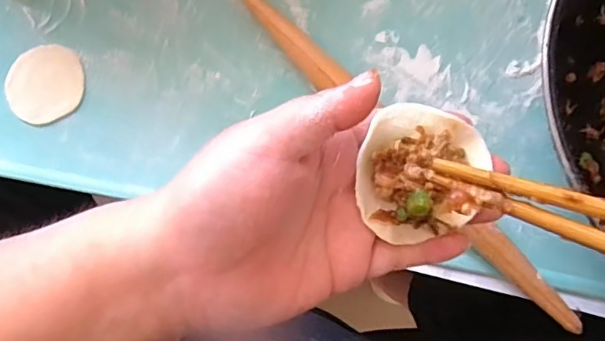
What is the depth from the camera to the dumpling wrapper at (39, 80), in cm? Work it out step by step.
Opposite edges: (3, 84), (85, 84)
True size across the line of sight ≈ 6.2 cm
Size in pixels = 85 - 3 = 82 px
Focal length ≈ 520 px
Depth = focal length × true size / size in pixels = 520 × 6.2 / 82 = 39.3 cm
